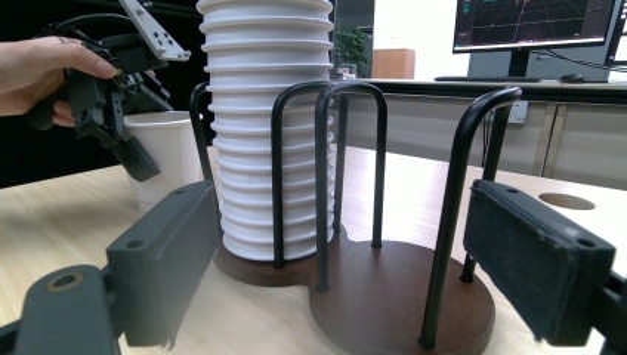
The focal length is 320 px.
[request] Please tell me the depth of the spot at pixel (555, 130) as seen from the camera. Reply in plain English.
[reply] The distance between the lens and the spot at pixel (555, 130) is 121.9 cm.
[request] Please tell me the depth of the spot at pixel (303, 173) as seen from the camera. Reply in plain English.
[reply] The distance between the lens and the spot at pixel (303, 173) is 20.8 cm.
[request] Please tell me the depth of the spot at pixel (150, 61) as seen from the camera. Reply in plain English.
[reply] The distance between the lens and the spot at pixel (150, 61) is 29.8 cm.
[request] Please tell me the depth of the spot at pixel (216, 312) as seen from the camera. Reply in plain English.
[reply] The distance between the lens and the spot at pixel (216, 312) is 19.1 cm.
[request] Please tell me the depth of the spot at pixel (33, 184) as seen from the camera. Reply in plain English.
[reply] The distance between the lens and the spot at pixel (33, 184) is 42.0 cm.
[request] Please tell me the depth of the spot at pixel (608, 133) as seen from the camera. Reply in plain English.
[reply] The distance between the lens and the spot at pixel (608, 133) is 113.3 cm.
